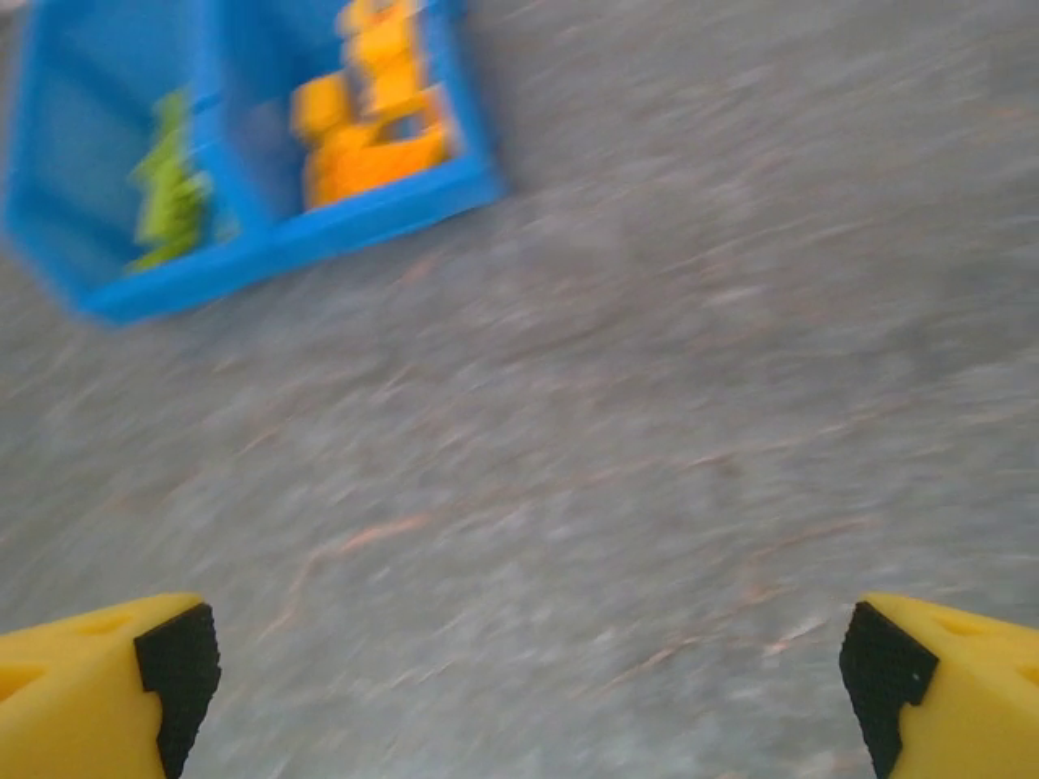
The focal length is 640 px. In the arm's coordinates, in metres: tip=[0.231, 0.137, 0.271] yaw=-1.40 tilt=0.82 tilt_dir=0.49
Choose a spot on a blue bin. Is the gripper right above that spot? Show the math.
Blue bin: pixel (161, 284)
Going straight down, the gripper lands at: (686, 599)
Error right in the image: about -0.321 m
Error up in the image: about 0.199 m
Image right, in the arm's axes = (cos(yaw), sin(yaw)) = (cos(-1.40), sin(-1.40)) = (0.170, -0.985)
Image up, in the arm's axes = (-sin(yaw), cos(yaw)) = (0.985, 0.170)
Move = error right * image right + error up * image up = -0.321 * (0.170, -0.985) + 0.199 * (0.985, 0.170) = (0.141, 0.350) m
New position = tip + move = (0.231, 0.137) + (0.141, 0.350) = (0.372, 0.487) m
Length of the move = sqrt(0.141^2 + 0.350^2) = 0.377 m
Lined up (within 0.02 m)? 0.377 >= 0.02, so no
